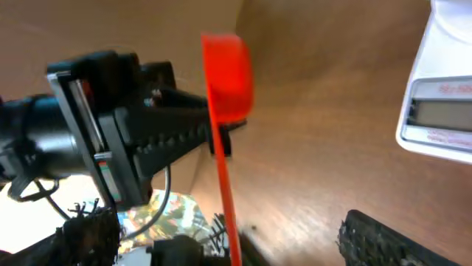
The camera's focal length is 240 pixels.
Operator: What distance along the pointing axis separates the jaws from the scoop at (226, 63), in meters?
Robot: 0.072 m
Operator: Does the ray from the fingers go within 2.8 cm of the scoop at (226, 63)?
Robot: no
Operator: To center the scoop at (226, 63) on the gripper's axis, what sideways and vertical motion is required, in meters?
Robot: left 0.005 m / up 0.050 m
